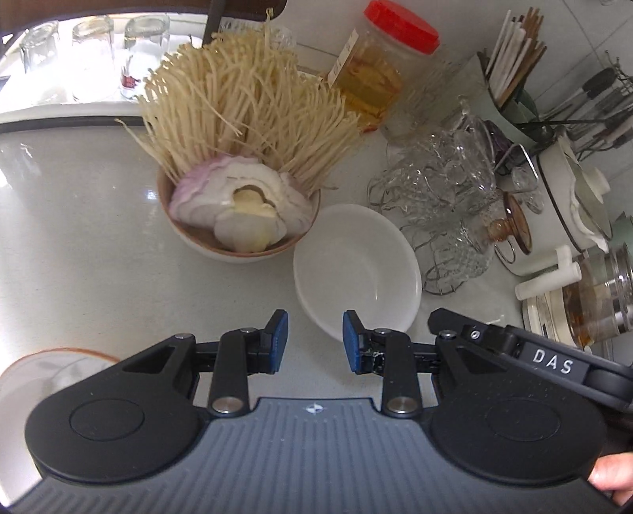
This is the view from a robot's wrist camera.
**Question:** So how far is the red-lidded jar near 380,67 from the brown-rimmed bowl near 234,249 in centimetres?
**Answer:** around 25.6 cm

**Question:** For this image, determine the depth of the brown-rimmed bowl near 234,249. I need it in centimetres.
**Answer:** around 18.1 cm

**Question:** How far is point 282,153 from where the picture was taken in centimetres?
**Answer:** around 19.5 cm

